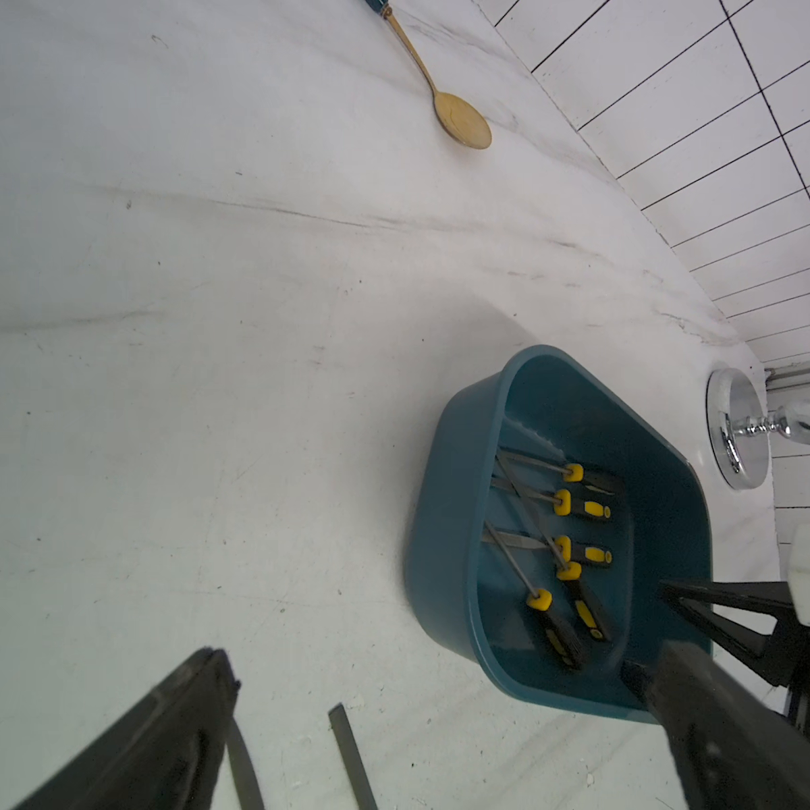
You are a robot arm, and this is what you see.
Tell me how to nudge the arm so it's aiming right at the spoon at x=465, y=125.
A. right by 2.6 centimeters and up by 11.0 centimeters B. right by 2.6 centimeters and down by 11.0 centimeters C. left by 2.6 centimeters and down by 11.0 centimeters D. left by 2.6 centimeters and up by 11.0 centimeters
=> A.
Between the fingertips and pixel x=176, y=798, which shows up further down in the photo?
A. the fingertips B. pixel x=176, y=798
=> B.
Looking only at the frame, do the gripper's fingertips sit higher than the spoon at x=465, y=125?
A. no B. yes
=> A.
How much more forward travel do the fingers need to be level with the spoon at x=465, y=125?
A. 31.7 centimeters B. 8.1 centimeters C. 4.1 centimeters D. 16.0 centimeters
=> A.
